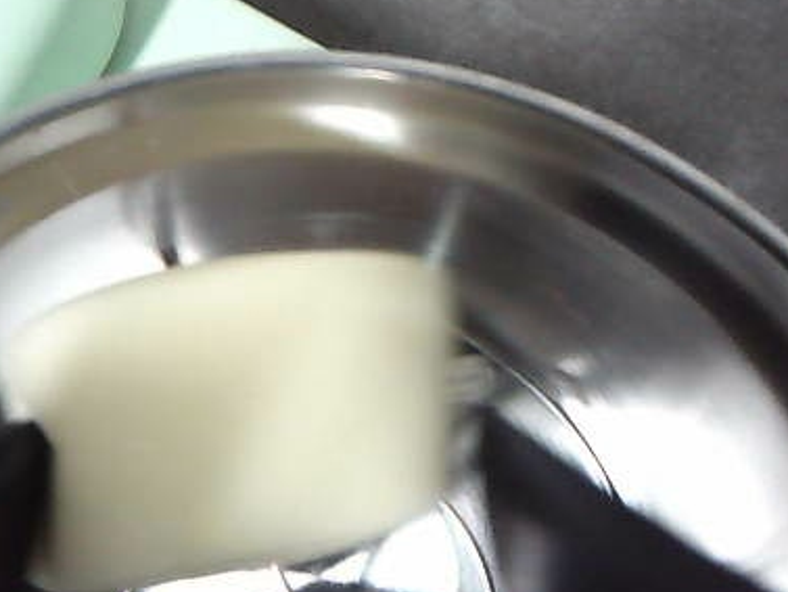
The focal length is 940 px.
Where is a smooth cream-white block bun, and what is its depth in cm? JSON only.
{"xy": [235, 411], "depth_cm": 12.2}
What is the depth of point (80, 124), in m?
0.111
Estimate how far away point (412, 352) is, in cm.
12.9
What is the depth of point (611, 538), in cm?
8.8
